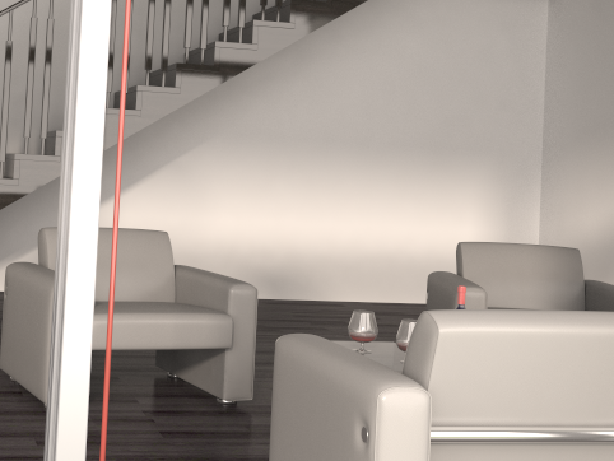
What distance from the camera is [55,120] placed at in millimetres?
8608

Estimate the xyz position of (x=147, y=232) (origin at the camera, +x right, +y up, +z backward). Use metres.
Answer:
(-0.78, -0.01, -5.50)

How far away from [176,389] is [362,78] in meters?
4.69

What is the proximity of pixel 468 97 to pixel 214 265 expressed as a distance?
2.61 metres

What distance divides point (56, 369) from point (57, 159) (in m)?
5.72

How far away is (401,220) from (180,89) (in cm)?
255

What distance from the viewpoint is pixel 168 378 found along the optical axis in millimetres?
5546

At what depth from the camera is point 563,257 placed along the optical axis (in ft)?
20.5

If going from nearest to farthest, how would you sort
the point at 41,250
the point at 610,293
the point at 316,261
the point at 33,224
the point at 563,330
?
the point at 563,330, the point at 41,250, the point at 610,293, the point at 33,224, the point at 316,261

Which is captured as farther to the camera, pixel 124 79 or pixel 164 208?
pixel 164 208

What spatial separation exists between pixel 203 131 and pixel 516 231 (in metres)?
2.87

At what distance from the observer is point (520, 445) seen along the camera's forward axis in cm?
303

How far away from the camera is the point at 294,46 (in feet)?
30.2

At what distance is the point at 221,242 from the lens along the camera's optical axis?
9106mm

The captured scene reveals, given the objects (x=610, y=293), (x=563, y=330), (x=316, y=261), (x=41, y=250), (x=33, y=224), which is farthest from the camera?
(x=316, y=261)

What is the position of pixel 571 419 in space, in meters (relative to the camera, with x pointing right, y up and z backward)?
(0.67, -0.48, -3.04)

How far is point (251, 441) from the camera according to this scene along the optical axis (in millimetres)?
4419

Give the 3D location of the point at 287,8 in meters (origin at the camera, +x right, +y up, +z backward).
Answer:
(-0.14, 1.63, -8.21)

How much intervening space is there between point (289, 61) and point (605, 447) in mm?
6455

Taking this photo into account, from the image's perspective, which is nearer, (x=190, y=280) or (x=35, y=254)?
(x=190, y=280)

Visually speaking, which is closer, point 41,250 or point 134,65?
point 41,250

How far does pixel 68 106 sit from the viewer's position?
6.96ft

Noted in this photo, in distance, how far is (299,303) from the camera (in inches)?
358
